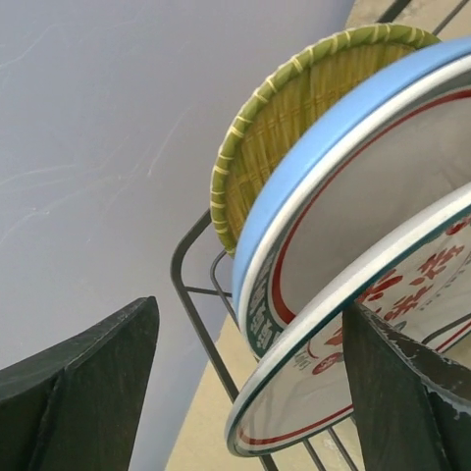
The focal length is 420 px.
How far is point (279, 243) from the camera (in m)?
0.156
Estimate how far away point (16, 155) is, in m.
0.271
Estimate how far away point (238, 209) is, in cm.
24.6
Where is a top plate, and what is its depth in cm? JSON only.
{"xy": [323, 196], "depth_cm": 15.2}
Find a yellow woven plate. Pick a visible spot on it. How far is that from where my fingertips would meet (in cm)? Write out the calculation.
Where the fingertips would meet: at (248, 307), depth ≈ 14.8 cm
Yellow woven plate: at (323, 73), depth ≈ 21.5 cm
Ahead = object depth - fingertip depth = 21.5 - 14.8 = 6.7 cm
Right of the fingertips ≈ 3.5 cm
Down from the fingertips ≈ -10.8 cm
Straight-line distance = √(ahead² + right² + down²) = √(6.7² + 3.5² + (-10.8)²) = 13.2 cm
